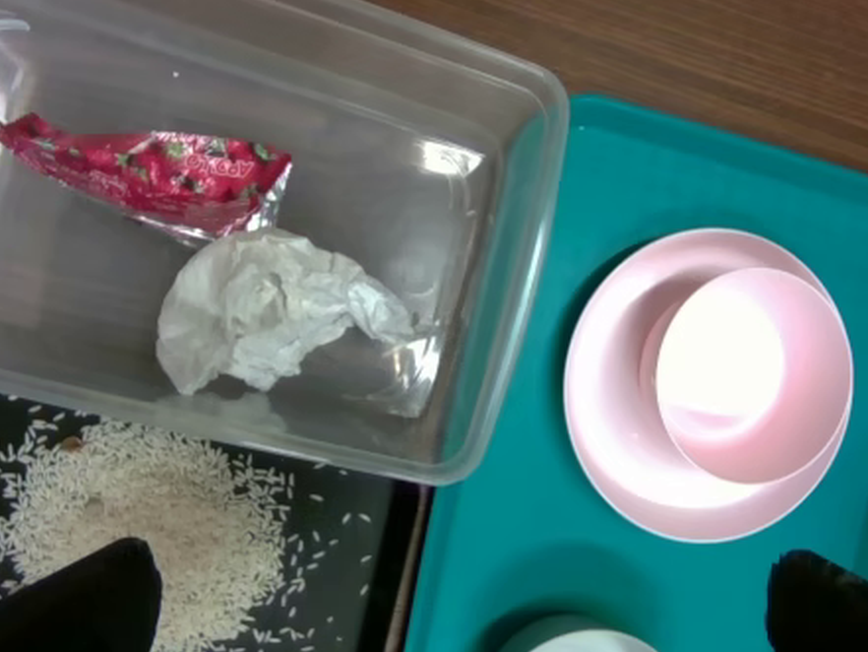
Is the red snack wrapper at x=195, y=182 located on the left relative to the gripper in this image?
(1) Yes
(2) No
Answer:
1
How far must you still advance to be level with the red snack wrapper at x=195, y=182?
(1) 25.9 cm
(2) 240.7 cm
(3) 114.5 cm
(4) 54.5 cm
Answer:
1
